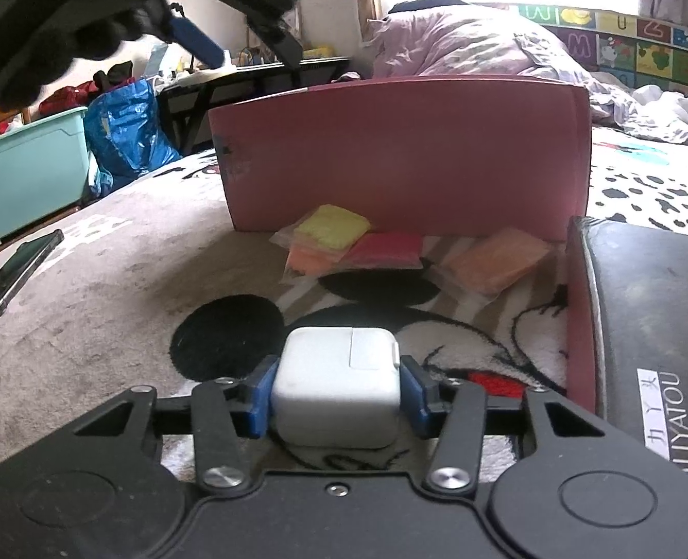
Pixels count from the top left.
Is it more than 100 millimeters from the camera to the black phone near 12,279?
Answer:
yep
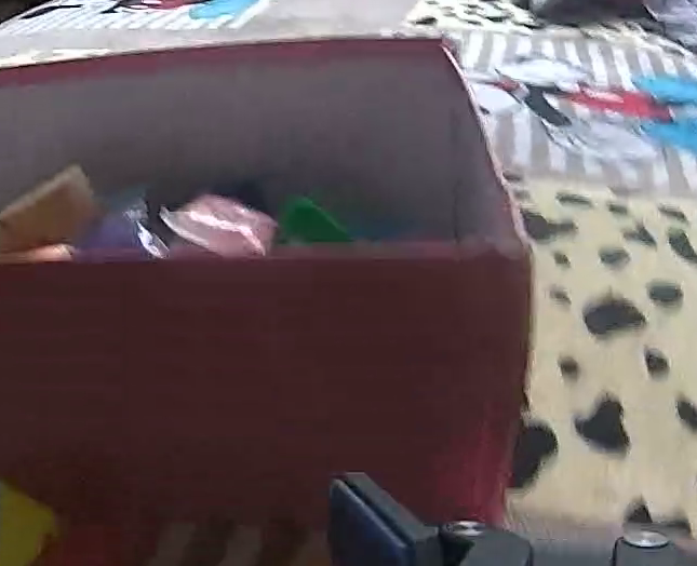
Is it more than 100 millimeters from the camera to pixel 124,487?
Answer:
yep
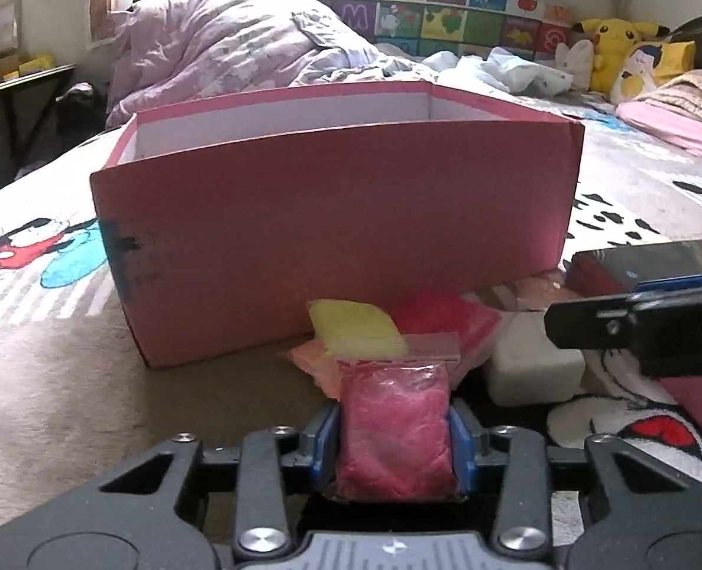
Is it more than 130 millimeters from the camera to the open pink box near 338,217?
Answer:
yep
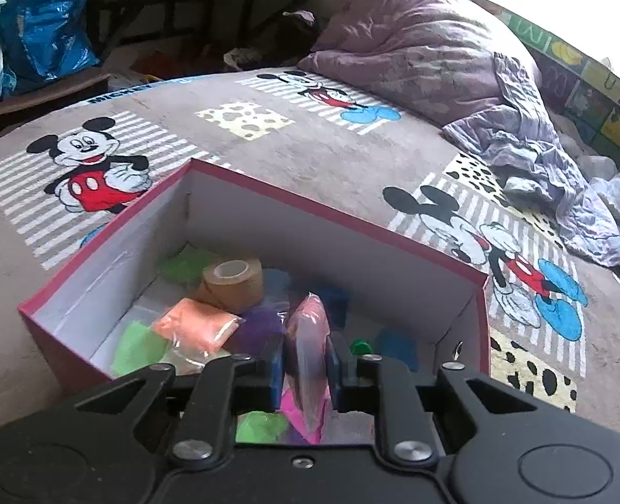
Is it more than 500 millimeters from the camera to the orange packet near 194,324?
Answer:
nope
